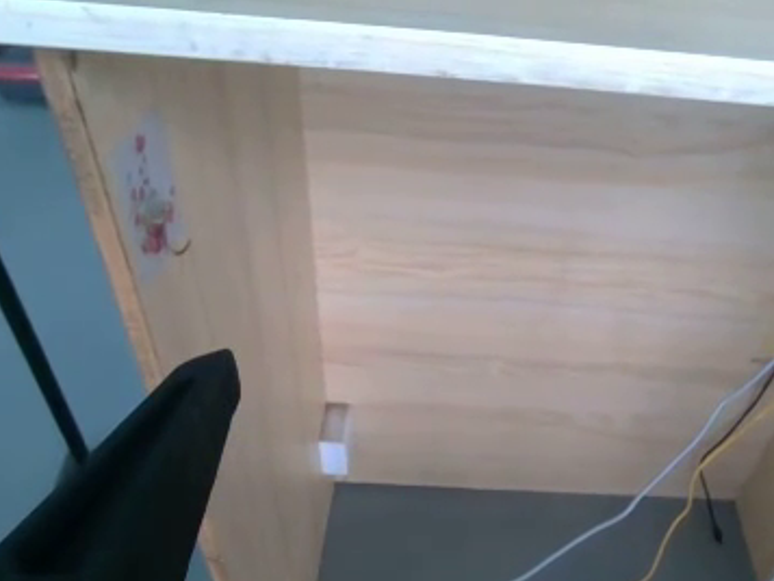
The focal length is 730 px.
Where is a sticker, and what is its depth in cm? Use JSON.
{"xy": [142, 161], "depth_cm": 38.4}
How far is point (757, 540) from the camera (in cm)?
130.2
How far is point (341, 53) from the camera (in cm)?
28.2
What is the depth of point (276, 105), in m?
0.72
